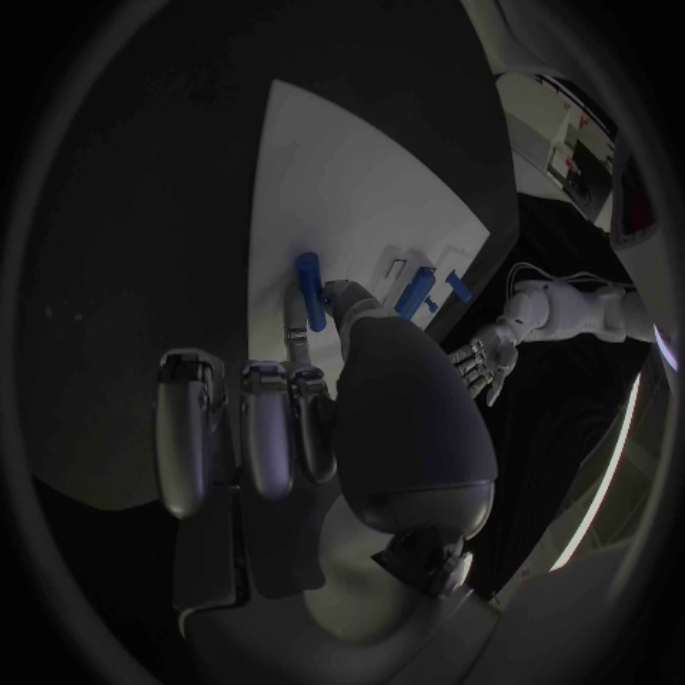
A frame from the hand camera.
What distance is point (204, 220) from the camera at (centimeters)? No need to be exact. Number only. 7
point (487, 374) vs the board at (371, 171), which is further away point (487, 374)
